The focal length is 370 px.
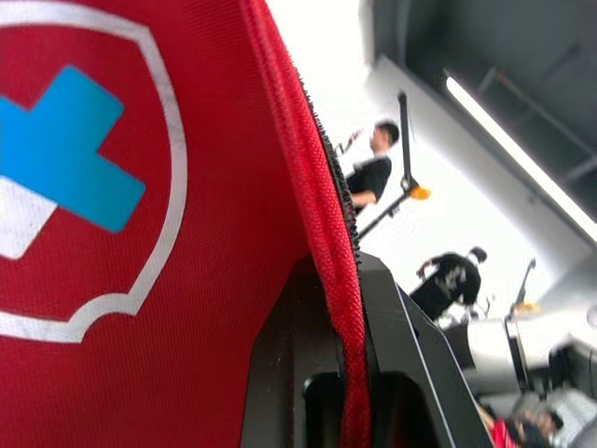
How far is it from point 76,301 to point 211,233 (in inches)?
1.84

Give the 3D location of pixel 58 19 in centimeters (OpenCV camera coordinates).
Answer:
(-7.5, -6.5, 11.1)

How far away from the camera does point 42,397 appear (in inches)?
4.27

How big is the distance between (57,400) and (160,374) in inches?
1.23

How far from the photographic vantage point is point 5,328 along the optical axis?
0.347 ft

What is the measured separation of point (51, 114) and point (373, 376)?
0.384 ft

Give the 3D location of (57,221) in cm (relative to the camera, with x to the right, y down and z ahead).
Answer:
(-7.5, -0.2, 11.2)

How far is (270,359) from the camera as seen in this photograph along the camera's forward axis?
6.2cm

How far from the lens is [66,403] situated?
0.11 meters

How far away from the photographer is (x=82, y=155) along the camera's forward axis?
0.11 metres

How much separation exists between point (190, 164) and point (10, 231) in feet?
0.19

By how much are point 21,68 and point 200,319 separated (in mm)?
93

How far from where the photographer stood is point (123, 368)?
0.11m

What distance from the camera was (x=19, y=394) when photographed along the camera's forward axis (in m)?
0.11

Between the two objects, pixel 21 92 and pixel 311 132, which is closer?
pixel 311 132

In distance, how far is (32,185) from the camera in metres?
0.11

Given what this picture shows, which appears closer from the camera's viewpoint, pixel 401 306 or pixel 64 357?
pixel 401 306

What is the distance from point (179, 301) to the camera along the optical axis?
0.11m

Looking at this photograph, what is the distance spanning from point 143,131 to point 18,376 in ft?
0.27

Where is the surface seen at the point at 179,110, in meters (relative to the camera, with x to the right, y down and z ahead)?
(-0.038, -0.036, 0.113)

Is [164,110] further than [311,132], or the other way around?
[164,110]
